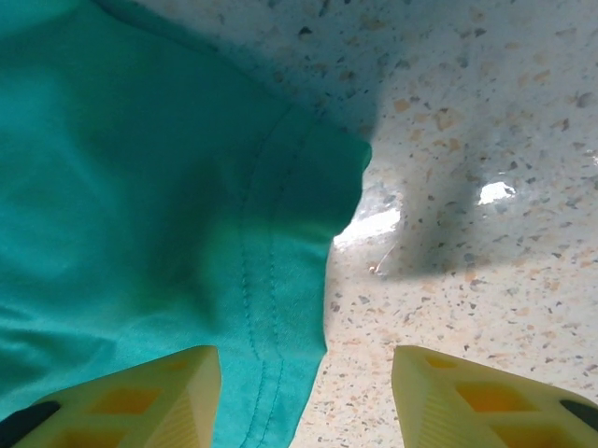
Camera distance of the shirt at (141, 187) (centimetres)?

About 7 centimetres.

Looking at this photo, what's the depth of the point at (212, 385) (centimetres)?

About 9 centimetres.

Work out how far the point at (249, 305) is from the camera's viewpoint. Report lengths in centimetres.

About 9 centimetres.

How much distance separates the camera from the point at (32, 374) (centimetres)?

About 13 centimetres.

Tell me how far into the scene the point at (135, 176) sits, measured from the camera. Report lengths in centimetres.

About 7 centimetres.

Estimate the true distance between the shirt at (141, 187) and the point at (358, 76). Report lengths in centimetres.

About 5 centimetres.

